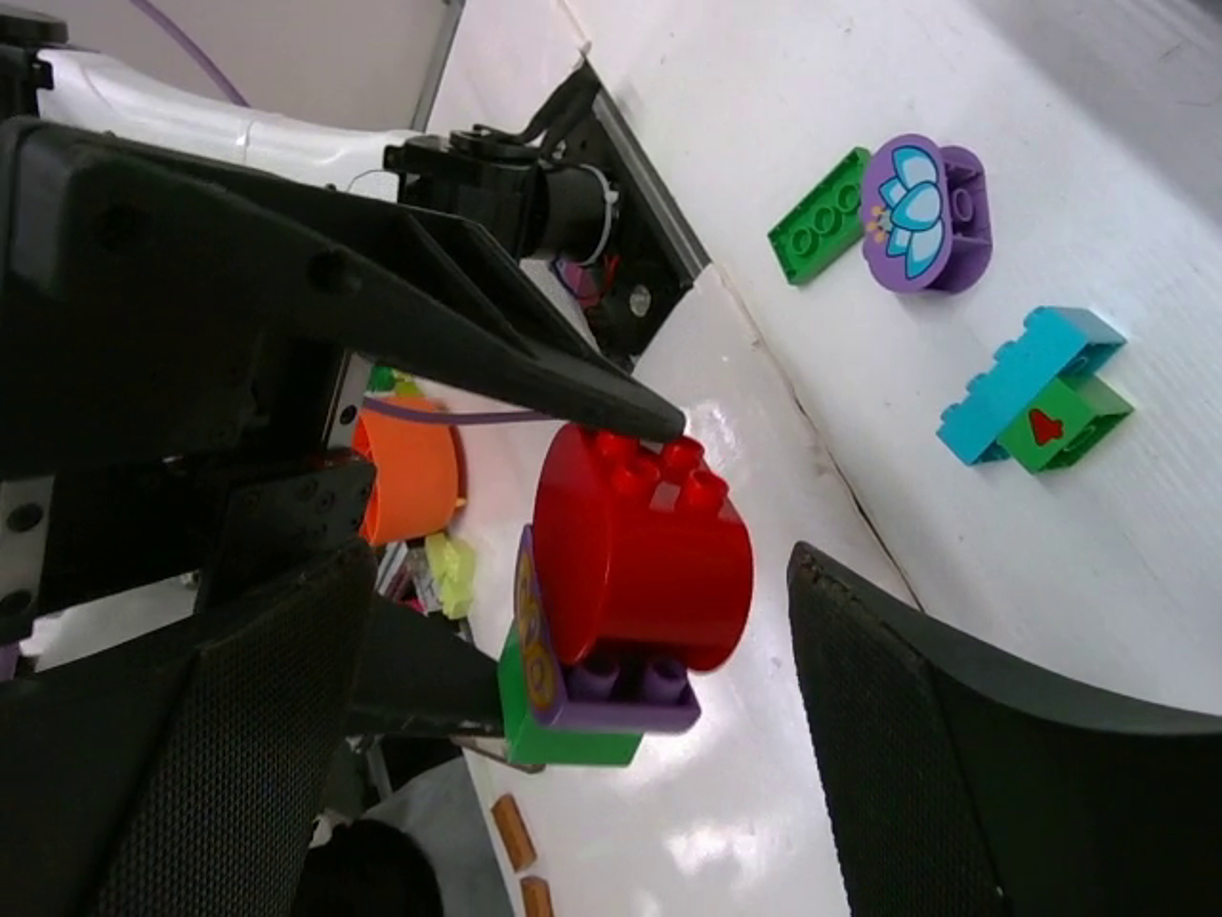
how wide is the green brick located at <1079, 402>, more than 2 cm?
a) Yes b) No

a)

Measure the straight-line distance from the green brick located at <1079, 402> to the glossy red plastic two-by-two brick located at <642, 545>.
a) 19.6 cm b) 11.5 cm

a)

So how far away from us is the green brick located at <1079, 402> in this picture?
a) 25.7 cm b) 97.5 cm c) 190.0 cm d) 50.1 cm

a)

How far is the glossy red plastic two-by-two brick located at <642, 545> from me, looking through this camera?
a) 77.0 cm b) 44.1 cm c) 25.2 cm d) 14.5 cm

d)

